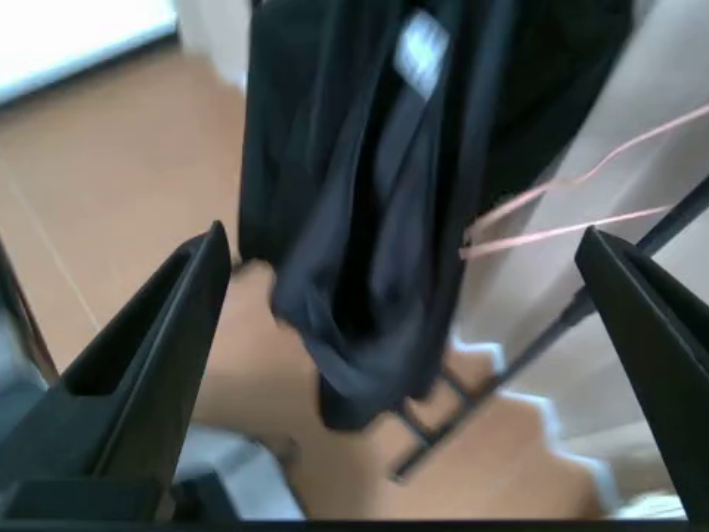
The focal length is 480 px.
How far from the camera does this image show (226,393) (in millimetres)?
1321

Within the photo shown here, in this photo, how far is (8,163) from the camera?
1.626 metres

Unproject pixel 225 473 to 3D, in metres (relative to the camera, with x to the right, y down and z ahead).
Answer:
(-0.256, 0.418, 0.974)

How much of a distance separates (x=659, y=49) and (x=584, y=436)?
0.976m

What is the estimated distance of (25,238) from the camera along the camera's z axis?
1.498 m

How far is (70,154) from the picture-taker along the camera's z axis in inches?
66.49

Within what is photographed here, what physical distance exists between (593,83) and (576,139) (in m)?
0.093

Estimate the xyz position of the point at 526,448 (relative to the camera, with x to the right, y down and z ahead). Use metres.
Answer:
(0.460, 0.484, 1.251)

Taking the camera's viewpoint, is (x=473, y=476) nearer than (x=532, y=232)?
No

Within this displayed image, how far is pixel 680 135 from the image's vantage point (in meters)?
0.626

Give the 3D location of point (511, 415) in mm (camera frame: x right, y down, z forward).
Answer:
(434, 410, 1294)

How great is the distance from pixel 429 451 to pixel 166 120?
1.459m

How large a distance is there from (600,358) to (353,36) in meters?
0.939

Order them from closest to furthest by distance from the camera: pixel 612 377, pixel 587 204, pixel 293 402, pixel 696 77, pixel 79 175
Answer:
pixel 696 77 < pixel 587 204 < pixel 612 377 < pixel 293 402 < pixel 79 175

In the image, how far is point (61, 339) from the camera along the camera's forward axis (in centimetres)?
136.2

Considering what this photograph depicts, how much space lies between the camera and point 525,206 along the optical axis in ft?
2.857

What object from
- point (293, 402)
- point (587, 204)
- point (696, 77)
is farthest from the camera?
point (293, 402)

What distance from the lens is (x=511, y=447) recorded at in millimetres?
1254

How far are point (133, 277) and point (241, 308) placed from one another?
344 mm

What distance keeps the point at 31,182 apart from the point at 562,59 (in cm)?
165.8

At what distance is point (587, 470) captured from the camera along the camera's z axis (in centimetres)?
122.5

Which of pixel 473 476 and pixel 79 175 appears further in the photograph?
pixel 79 175
